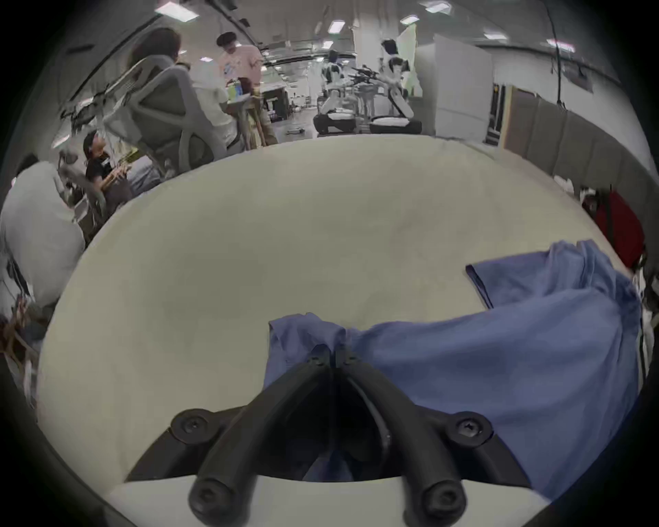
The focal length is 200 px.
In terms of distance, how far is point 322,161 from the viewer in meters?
0.398

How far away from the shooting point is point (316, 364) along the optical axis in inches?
3.48

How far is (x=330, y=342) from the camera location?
112 millimetres

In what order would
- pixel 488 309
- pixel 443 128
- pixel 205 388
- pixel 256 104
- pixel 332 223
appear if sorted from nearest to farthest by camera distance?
pixel 205 388, pixel 488 309, pixel 332 223, pixel 256 104, pixel 443 128

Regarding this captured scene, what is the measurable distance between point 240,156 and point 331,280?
62.0 centimetres

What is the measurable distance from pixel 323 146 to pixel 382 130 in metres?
2.323

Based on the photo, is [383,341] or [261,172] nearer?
[383,341]

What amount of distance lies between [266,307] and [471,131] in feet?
11.599

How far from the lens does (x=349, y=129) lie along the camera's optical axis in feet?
9.249

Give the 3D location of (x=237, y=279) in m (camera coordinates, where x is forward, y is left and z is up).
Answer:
(0.179, 0.091, -0.015)

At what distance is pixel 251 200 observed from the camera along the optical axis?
0.294 metres

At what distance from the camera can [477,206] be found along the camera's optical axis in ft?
0.776

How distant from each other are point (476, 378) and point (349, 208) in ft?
0.740

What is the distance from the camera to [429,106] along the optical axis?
2034 mm

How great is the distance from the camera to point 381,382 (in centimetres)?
7.3

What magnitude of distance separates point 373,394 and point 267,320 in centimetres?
10.4

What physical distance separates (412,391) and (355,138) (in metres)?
0.670

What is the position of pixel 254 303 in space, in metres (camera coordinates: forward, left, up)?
(0.158, 0.065, -0.034)

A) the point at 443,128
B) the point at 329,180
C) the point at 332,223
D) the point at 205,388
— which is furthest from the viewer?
the point at 443,128

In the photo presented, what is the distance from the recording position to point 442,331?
0.113m

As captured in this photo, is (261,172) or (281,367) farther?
(261,172)

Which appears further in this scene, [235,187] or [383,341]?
[235,187]

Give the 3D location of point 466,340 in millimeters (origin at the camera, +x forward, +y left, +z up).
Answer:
(104, -92, -51)
